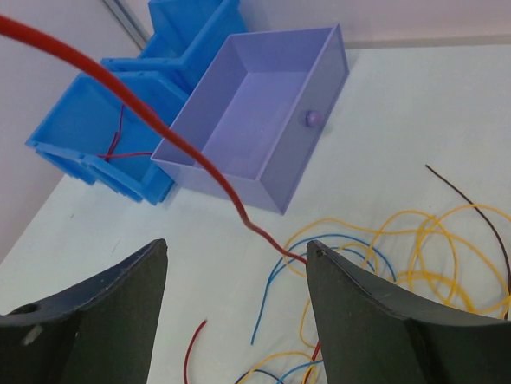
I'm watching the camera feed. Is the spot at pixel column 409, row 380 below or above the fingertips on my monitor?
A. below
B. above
A
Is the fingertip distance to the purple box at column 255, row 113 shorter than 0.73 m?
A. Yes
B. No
A
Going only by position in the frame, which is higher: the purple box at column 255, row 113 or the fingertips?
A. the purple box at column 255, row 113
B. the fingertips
A
